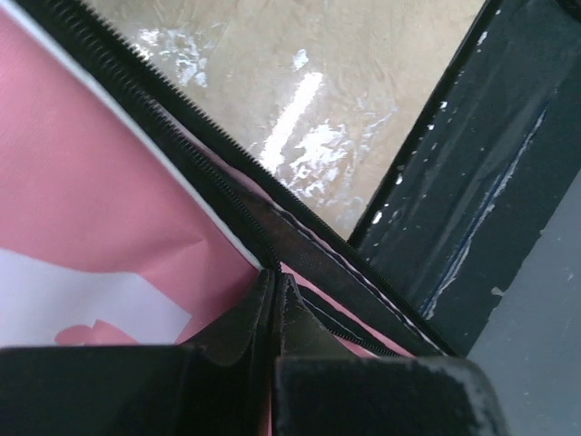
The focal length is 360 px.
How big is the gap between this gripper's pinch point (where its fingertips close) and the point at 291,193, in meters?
0.05

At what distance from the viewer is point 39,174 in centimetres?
13.5

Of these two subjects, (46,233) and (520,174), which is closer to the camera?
(46,233)

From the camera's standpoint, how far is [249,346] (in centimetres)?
7.5

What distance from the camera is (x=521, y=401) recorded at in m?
0.26

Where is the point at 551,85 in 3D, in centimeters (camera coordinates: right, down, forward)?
(15.1, -8.0, 20.7)

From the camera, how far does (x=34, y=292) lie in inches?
5.66

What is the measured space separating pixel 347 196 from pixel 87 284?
0.13m

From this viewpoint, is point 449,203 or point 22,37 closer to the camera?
point 22,37

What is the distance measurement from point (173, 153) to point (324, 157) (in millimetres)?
75

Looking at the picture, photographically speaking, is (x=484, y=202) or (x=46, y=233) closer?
(x=46, y=233)

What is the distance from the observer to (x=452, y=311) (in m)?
0.22

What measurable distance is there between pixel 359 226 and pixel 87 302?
0.443 feet

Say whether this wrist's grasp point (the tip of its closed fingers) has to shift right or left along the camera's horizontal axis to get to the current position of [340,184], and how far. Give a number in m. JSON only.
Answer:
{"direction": "right", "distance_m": 0.032}

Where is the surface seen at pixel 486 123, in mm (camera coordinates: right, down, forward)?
(109, -56, 201)

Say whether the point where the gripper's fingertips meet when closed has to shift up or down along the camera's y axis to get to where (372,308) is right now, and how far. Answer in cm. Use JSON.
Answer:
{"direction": "down", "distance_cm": 2.2}

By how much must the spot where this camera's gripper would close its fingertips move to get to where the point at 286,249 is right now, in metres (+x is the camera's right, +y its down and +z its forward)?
(0.003, -0.011, 0.024)

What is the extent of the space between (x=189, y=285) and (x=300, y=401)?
0.423ft

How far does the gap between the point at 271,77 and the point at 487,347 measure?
21.6cm

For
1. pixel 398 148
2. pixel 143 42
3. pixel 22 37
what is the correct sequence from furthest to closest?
pixel 398 148
pixel 143 42
pixel 22 37

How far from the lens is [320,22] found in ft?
0.55

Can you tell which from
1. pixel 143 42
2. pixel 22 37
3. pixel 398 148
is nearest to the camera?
pixel 22 37

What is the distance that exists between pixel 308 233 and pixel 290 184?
0.086ft

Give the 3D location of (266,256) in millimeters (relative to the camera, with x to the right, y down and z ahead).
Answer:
(-13, 15, 150)

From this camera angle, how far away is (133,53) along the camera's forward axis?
0.470 feet

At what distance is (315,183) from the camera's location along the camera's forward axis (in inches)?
7.15

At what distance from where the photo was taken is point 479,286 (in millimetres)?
220
